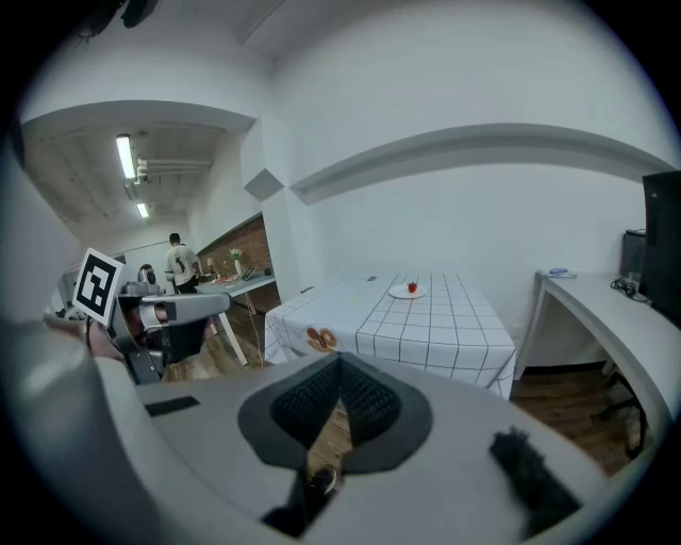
How much farther into the scene does point x=193, y=237 lie than point x=316, y=187, in cm? A rough figure will do. Digits only. 267
Give me the range from the camera to point x=479, y=233. In cm, please. A rough figure will do. Digits only. 68
Let me know whether point x=314, y=138 is farther from the camera than 220 cm. no
For this image, determine the depth of the strawberry near x=412, y=286. In cm, please. A rough figure will do. Digits only. 61
Can you tell me whether point x=245, y=263 or point x=396, y=213 is closer to the camera? point x=396, y=213
What's the straight distance from the strawberry near x=412, y=286 over to point x=245, y=263, in cm? A rough figure will do. Digits only. 232
does point x=241, y=314 exceed 120 cm in distance from the camera yes
